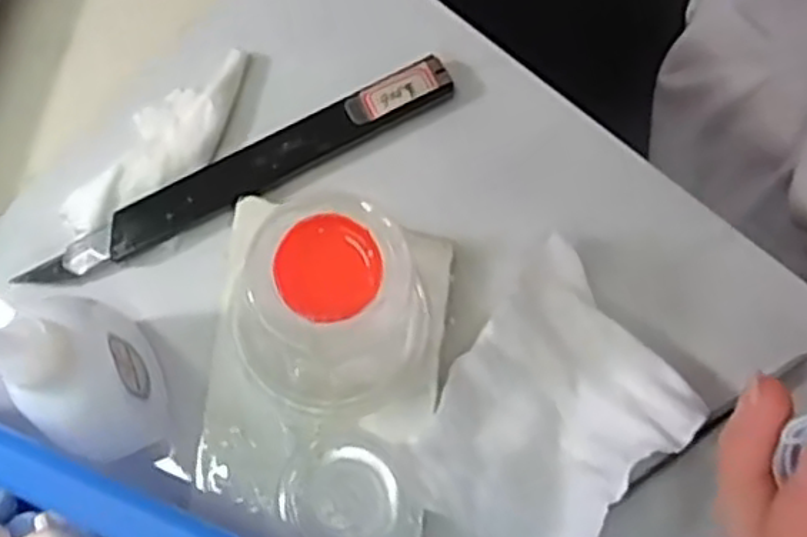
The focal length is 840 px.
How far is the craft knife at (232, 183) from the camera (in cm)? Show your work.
Edge pixels: (27, 282), (447, 72)
True span across the view ~ 15.0 cm
Span in the image = sqrt((447 - 27)**2 + (282 - 72)**2) = 470 px
Distance from the camera = focal length * true span / span in the image = 840 * 15.0 / 470 = 26.8 cm
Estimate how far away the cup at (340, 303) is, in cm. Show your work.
Edge pixels: (327, 193), (327, 412)
True span across the view ~ 5.9 cm
Span in the image = 412 - 193 = 219 px
Distance from the camera = focal length * true span / span in the image = 840 * 5.9 / 219 = 22.6 cm
